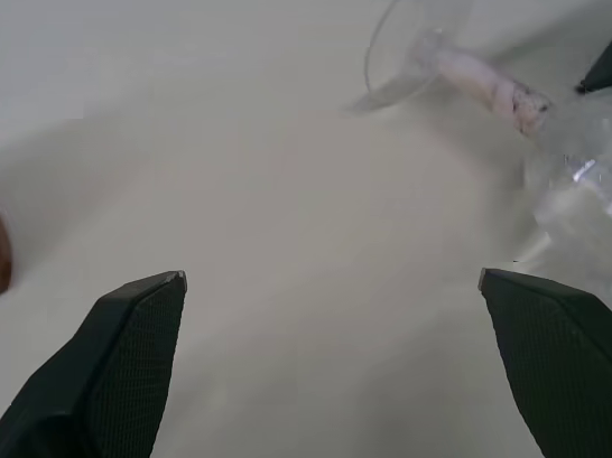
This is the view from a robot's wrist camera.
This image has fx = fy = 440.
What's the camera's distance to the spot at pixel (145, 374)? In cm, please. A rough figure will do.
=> 7 cm
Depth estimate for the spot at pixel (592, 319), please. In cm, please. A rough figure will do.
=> 7 cm
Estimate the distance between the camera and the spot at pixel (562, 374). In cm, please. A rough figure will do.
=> 7 cm
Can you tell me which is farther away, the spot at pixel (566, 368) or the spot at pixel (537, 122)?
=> the spot at pixel (537, 122)
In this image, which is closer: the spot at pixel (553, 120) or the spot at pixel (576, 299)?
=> the spot at pixel (576, 299)
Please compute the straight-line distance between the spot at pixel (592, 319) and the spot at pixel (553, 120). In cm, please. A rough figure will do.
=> 11 cm
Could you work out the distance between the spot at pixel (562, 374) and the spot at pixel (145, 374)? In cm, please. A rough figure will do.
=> 7 cm
